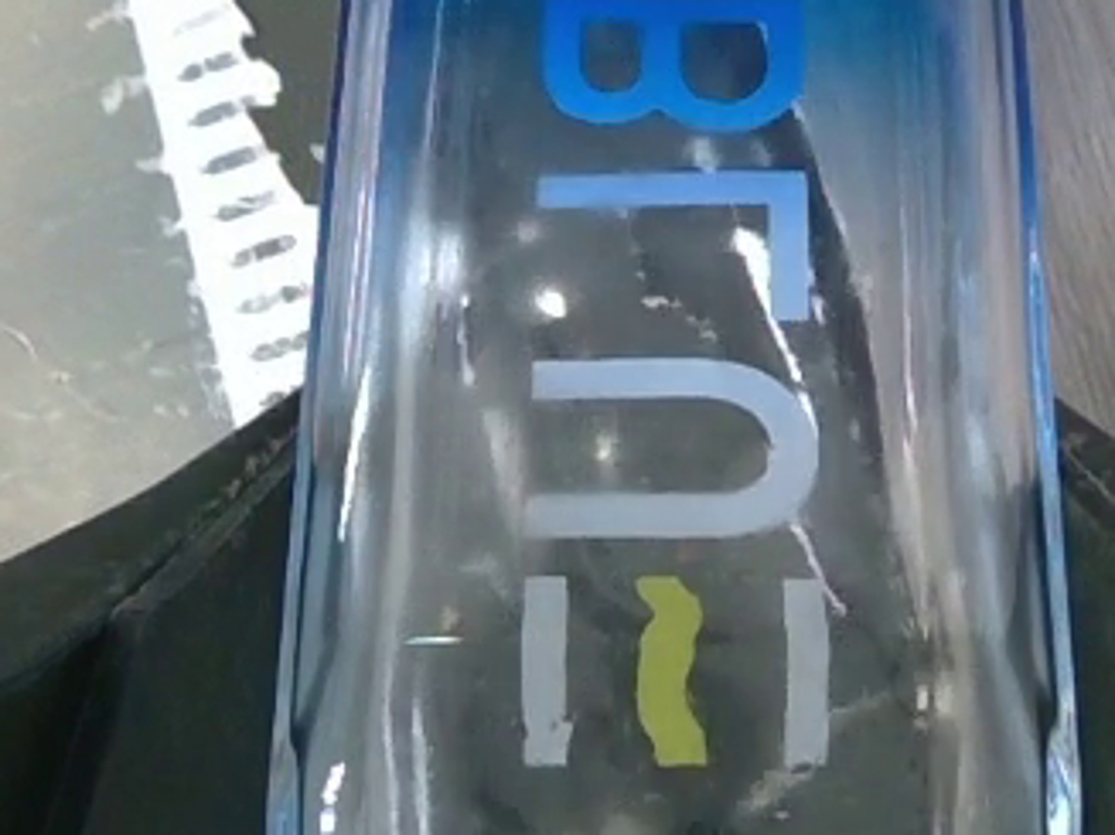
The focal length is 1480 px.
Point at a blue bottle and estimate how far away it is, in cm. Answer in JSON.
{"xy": [676, 734], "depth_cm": 10.6}
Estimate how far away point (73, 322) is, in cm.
34.0
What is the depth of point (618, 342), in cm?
11.6
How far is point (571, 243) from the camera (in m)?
0.119
